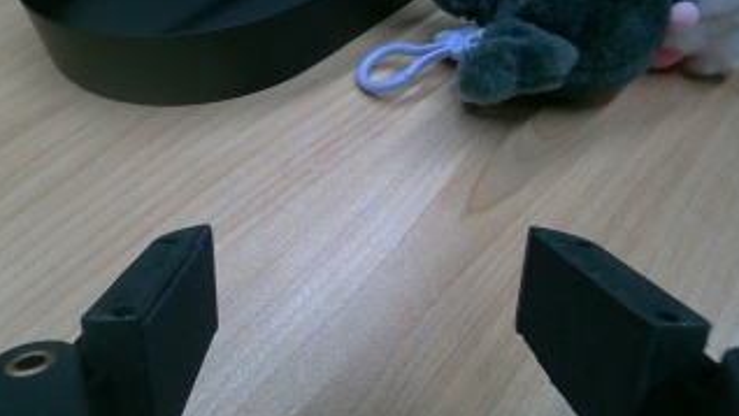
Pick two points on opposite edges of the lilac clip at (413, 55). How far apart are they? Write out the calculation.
Physical span ≈ 5.2 cm
Edges: (358, 83), (477, 25)
Apparent span = sqrt((477 - 358)^2 + (83 - 25)^2) = 132 px
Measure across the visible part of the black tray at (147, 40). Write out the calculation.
Physical span ≈ 13.3 cm
Edges: (38, 29), (366, 29)
Apparent span = 366 - 38 = 328 px
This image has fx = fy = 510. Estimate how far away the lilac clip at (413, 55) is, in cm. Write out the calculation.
Distance from the camera = focal length * physical span / apparent span = 510 * 5.2 / 132 = 20.1 cm
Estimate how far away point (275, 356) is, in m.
0.136
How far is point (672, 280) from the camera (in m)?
0.145
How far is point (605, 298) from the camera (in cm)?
7.4
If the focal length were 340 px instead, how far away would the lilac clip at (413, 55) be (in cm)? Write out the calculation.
Distance from the camera = focal length * physical span / apparent span = 340 * 5.2 / 132 = 13.4 cm
